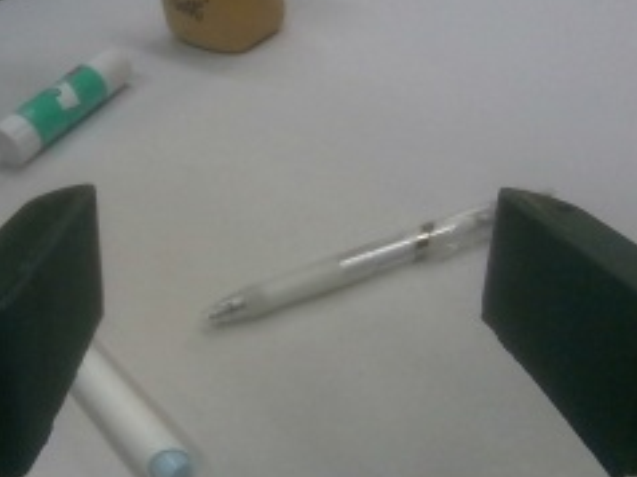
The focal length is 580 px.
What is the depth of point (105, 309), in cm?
22.8
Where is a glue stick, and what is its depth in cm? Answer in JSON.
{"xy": [65, 103], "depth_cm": 33.0}
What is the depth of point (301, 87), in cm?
34.5
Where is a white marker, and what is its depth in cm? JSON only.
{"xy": [135, 430], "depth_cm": 18.0}
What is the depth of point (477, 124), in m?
0.29
